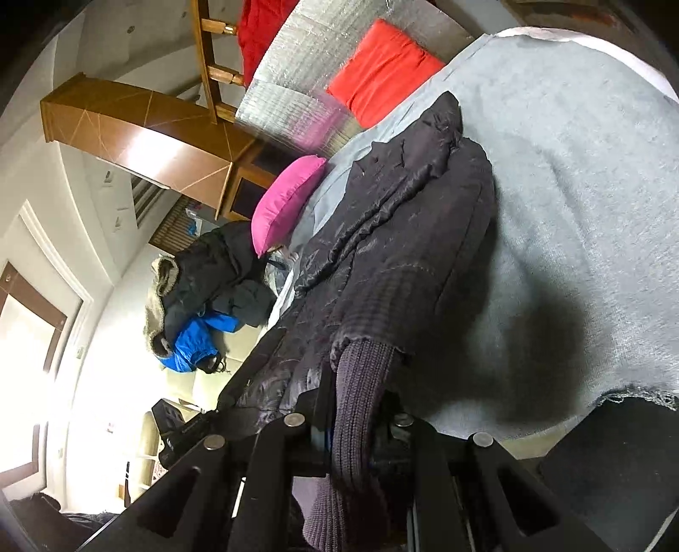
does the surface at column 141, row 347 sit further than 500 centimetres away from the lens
no

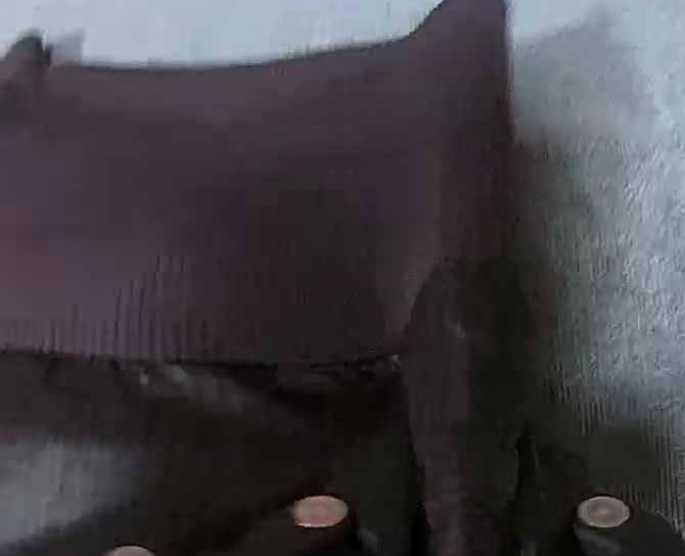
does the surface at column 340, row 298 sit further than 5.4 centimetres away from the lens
yes

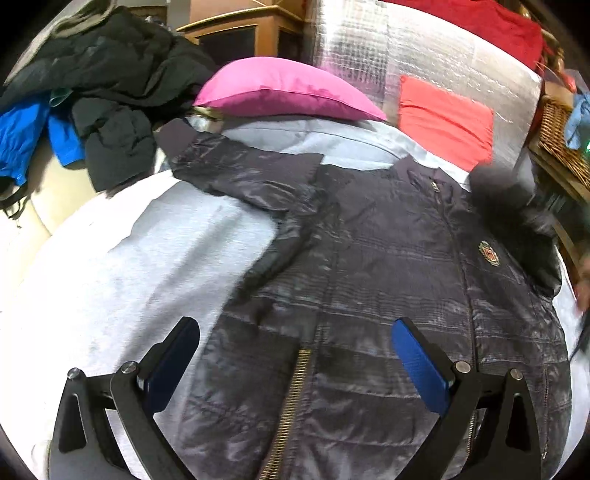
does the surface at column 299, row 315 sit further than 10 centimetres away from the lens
yes

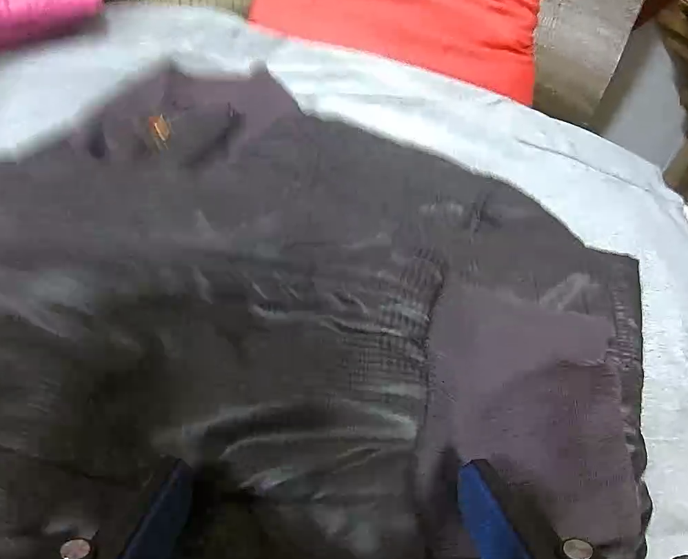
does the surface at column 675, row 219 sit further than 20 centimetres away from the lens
yes

